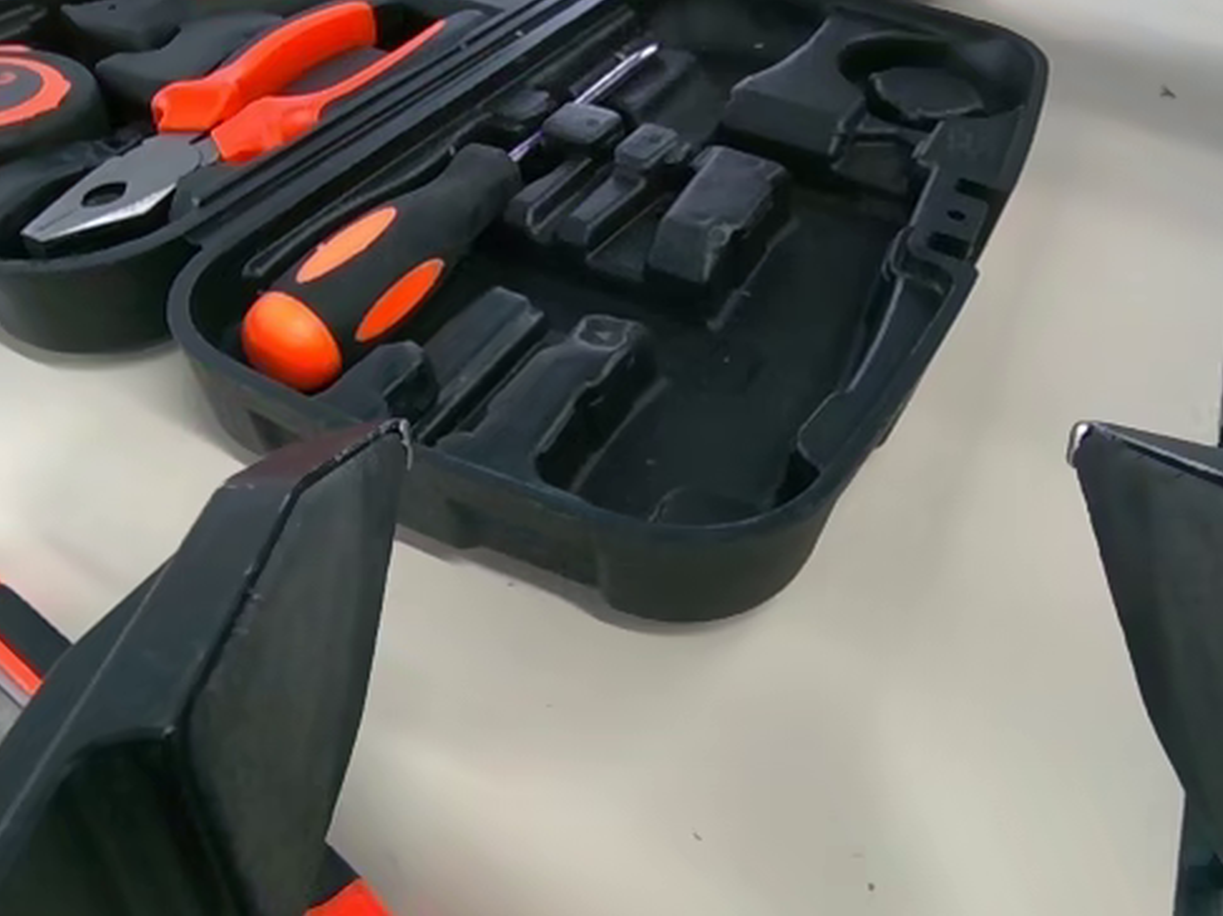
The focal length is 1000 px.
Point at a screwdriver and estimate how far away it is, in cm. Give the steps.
Position in the image: (366, 278)
Opposite edges: (367, 212), (433, 288)
Span in pixels = √((433 - 367)² + (288 - 212)²) = 101 px
Physical span ≈ 2.3 cm
Depth = focal length × physical span / span in pixels = 1000 × 2.3 / 101 = 22.8 cm
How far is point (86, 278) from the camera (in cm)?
19.9
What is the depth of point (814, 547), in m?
0.18
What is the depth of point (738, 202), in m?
0.24
